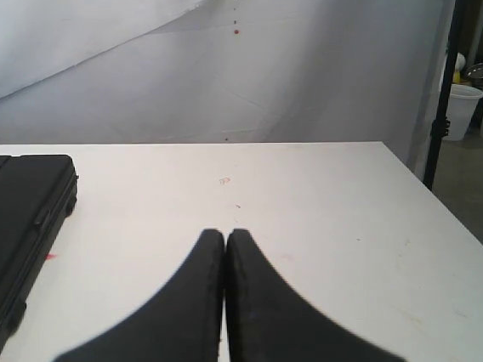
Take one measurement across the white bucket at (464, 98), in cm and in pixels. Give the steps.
True size: about 37.4 cm
Opposite edges: (455, 140), (468, 86)
Apparent size = sqrt((468 - 455)^2 + (140 - 86)^2) = 56 px
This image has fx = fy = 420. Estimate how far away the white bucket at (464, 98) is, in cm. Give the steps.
Distance from the camera = focal length * true size / apparent size = 420 * 37.4 / 56 = 280.5 cm
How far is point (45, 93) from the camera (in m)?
0.934
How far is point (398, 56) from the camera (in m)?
0.960
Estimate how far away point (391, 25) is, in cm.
93.0
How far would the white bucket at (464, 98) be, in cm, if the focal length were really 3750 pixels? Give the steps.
Distance from the camera = focal length * true size / apparent size = 3750 * 37.4 / 56 = 2504.5 cm
